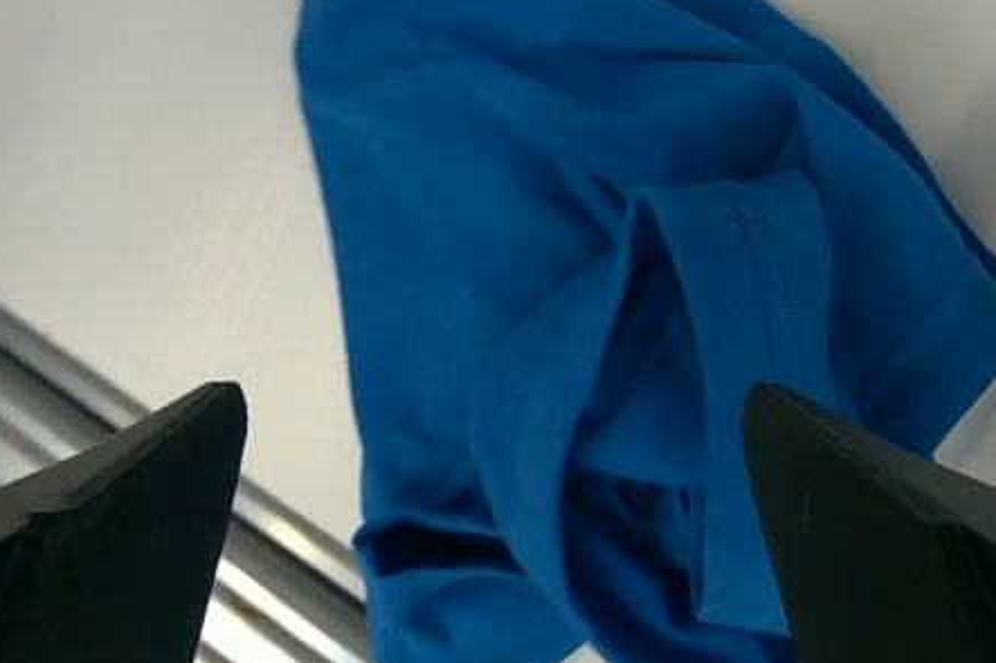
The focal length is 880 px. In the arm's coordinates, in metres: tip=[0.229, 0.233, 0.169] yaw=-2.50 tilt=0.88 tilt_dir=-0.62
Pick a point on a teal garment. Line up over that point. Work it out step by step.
Teal garment: at (554, 414)
Where the gripper would land: (628, 340)
Offset right in the picture ≈ -0.019 m
Offset up in the picture ≈ -0.021 m
Picture right, in the arm's axes = (cos(yaw), sin(yaw)) = (cos(-2.50), sin(-2.50)) = (-0.801, -0.598)
Picture up, in the arm's axes = (-sin(yaw), cos(yaw)) = (0.598, -0.801)
Move = offset right × picture right + offset up × picture up = -0.019 × (-0.801, -0.598) + (-0.021) × (0.598, -0.801) = (0.003, 0.028) m
Goal = tip + move = (0.229, 0.233) + (0.003, 0.028) = (0.232, 0.261) m
Distance to move = √(0.003² + 0.028²) = 0.028 m
Lined up to begin with (within 0.02 m)? 0.028 ≥ 0.02, so no
